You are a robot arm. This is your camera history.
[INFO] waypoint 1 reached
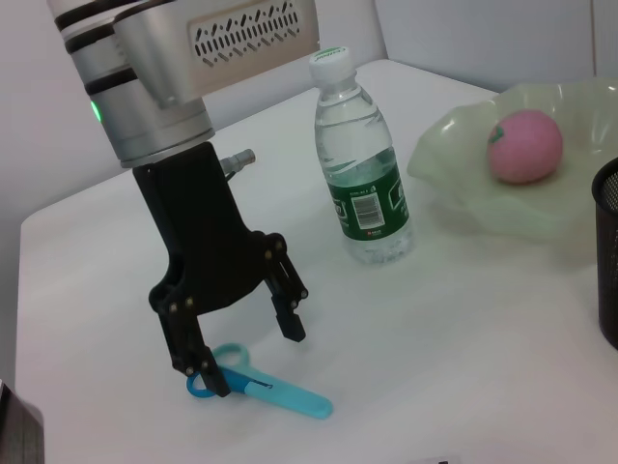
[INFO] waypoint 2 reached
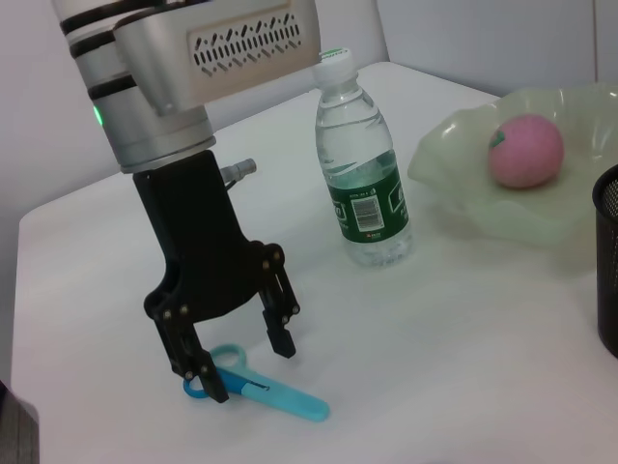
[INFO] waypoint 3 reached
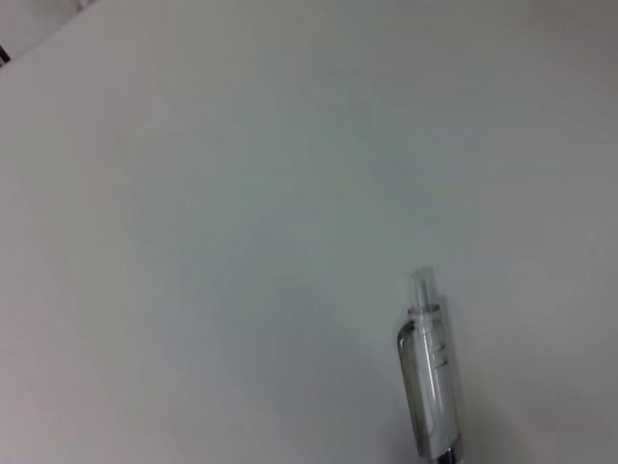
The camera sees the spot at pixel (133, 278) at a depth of 196 mm.
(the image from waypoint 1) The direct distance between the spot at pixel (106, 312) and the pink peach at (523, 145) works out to 415 mm.
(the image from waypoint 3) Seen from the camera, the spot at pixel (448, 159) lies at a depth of 207 mm.
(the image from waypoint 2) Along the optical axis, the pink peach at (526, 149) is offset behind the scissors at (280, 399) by 102 mm.
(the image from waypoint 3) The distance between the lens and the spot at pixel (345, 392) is 199 mm.
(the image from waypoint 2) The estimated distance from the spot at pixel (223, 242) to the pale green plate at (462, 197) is 270 mm.
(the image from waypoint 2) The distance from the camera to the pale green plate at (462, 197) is 535 mm.
